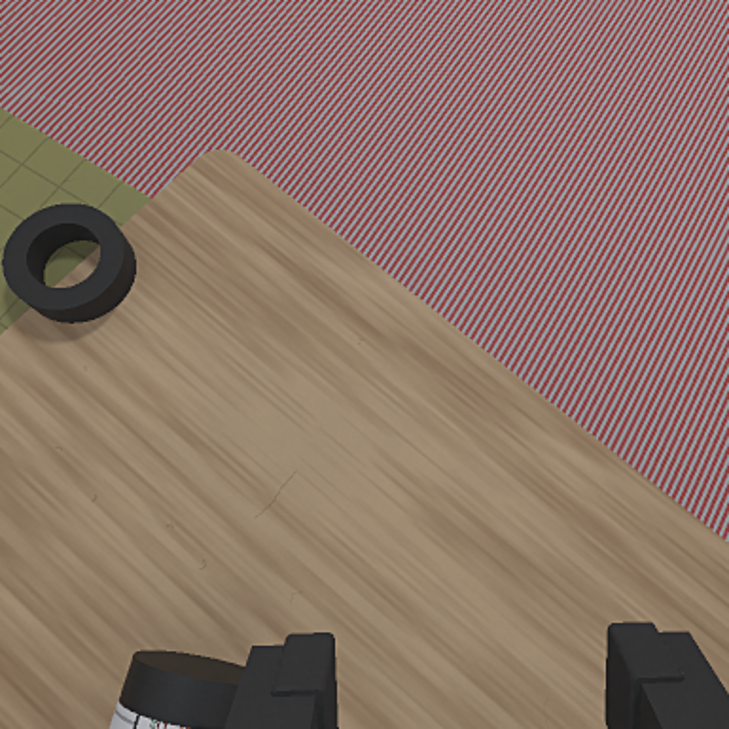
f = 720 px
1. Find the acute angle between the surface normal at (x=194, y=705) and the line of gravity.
12 deg
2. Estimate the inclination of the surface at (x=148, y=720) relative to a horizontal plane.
20 deg
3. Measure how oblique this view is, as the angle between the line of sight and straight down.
15 deg
